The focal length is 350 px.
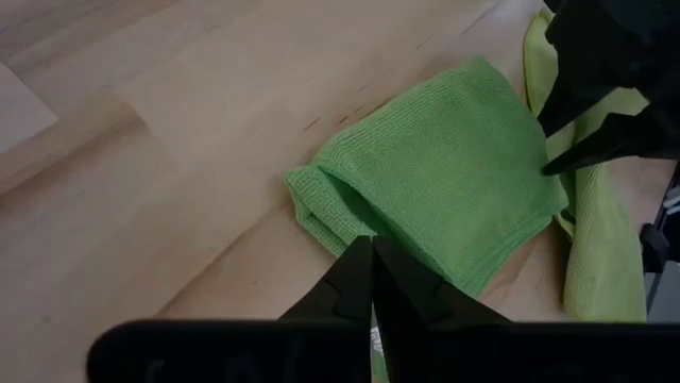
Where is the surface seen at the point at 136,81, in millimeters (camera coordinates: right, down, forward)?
(-100, -55, 165)

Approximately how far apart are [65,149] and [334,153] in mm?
127

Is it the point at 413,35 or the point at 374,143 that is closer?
the point at 374,143

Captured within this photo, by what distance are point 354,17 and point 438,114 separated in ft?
0.28

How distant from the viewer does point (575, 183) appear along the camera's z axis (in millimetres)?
306

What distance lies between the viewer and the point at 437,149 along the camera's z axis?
232 mm

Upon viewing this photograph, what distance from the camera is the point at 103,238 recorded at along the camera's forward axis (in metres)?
0.15

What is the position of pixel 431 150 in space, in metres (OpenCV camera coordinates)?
(0.060, -0.030, 0.230)

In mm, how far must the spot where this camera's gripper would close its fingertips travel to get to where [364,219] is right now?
96

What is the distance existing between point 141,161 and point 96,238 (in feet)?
0.13

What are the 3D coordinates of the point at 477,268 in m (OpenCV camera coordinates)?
(0.092, 0.050, 0.234)

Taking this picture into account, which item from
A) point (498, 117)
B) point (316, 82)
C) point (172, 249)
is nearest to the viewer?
point (172, 249)

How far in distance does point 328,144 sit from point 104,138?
0.11 meters

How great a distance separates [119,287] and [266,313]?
0.234ft

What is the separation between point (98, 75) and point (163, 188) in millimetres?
59

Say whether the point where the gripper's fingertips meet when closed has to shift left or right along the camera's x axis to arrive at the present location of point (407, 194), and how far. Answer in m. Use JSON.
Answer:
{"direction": "right", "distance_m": 0.031}

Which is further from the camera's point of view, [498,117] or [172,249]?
[498,117]

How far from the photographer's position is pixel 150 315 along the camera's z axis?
0.16m

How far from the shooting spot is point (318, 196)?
0.19m

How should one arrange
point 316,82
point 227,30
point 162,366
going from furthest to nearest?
point 316,82 → point 227,30 → point 162,366

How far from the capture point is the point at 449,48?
27.2cm

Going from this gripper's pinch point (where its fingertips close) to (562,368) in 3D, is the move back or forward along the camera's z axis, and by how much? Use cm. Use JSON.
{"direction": "back", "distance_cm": 7.3}

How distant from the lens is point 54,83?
0.493 feet

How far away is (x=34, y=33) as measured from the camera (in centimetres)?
14.8

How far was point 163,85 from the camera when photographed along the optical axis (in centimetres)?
17.1

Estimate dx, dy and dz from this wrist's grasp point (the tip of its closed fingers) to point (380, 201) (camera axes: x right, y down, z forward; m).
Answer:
(0.013, -0.015, 0.095)

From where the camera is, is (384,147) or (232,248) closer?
(232,248)
